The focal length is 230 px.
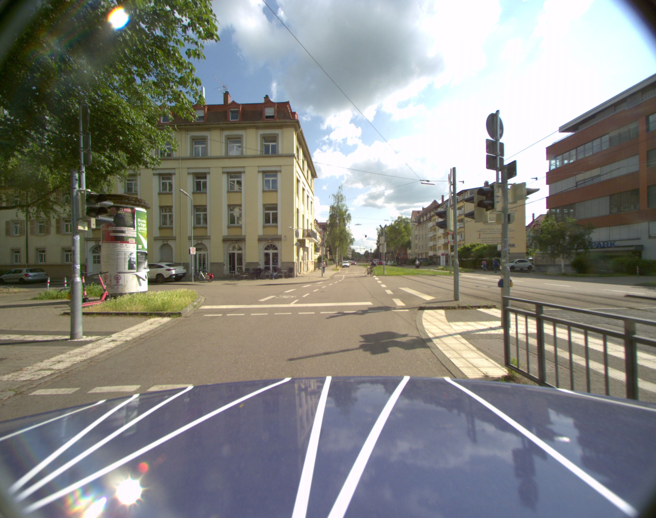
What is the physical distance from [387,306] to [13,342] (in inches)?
374

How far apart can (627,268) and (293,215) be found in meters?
31.3

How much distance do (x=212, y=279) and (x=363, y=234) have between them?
80.6 feet

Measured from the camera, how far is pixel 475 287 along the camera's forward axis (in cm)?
1366

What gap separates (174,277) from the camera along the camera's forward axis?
763 inches

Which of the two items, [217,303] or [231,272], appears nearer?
[217,303]

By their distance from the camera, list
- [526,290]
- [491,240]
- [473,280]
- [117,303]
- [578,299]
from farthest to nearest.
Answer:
[491,240], [473,280], [526,290], [578,299], [117,303]

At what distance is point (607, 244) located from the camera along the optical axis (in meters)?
31.2

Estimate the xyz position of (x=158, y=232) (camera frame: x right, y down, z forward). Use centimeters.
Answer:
(-1730, -294, 2333)

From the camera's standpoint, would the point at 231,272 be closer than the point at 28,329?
No

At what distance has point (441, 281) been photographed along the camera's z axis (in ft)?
56.1

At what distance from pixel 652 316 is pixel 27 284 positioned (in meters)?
39.8

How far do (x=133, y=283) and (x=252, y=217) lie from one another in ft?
47.8

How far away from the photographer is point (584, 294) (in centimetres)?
1063

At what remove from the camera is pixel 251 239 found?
22852 mm

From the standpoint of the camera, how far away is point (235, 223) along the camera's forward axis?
2523cm

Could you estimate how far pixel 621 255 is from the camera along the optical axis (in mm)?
28238

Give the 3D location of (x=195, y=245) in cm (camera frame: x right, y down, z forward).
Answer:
(-1358, -158, 2332)

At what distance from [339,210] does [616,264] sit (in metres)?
35.5

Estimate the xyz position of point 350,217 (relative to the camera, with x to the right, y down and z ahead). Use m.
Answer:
(4.20, -8.86, 45.97)

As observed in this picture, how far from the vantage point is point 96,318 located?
21.9ft

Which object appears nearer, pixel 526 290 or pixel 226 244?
pixel 526 290

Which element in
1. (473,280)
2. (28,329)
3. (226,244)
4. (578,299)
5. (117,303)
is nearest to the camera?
(28,329)
